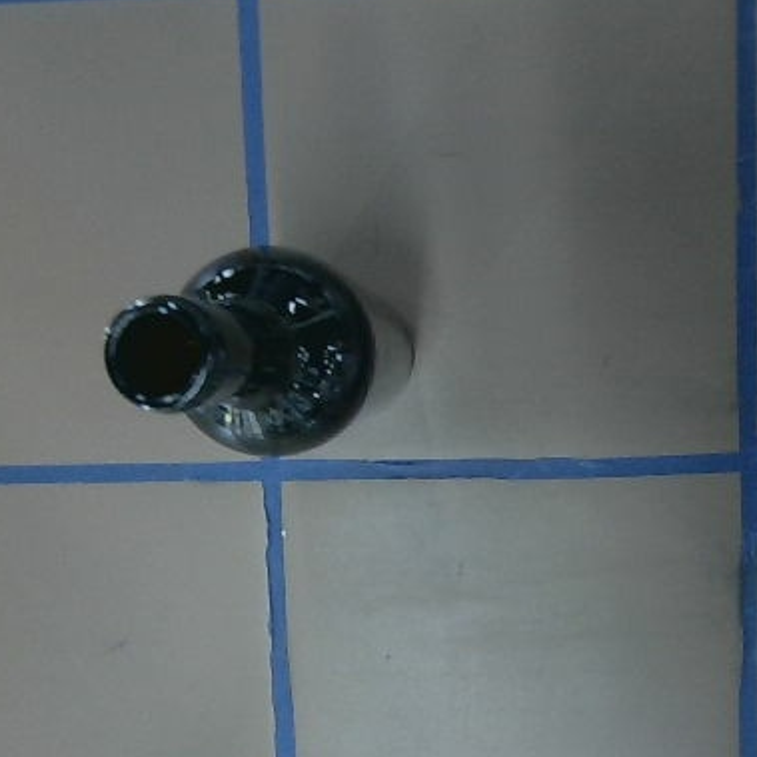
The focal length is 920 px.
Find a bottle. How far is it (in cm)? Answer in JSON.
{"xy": [266, 350], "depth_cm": 26.1}
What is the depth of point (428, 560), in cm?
47.5
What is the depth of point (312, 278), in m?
0.307
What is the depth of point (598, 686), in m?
0.477
